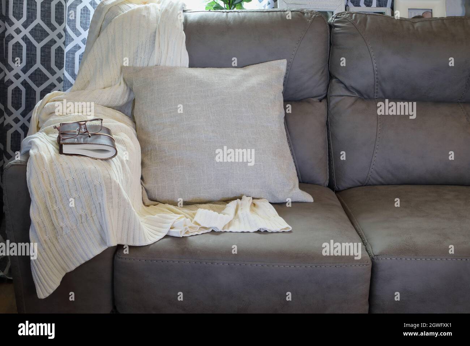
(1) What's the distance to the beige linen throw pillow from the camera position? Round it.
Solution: 200 cm
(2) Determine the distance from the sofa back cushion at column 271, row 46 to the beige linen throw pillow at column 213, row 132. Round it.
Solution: 41 cm
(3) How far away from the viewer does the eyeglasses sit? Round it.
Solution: 179 cm
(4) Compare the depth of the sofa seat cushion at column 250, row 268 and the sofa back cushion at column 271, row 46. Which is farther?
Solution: the sofa back cushion
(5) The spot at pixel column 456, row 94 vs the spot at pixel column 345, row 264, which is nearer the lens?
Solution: the spot at pixel column 345, row 264
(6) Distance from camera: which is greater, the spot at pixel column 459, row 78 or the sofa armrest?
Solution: the spot at pixel column 459, row 78
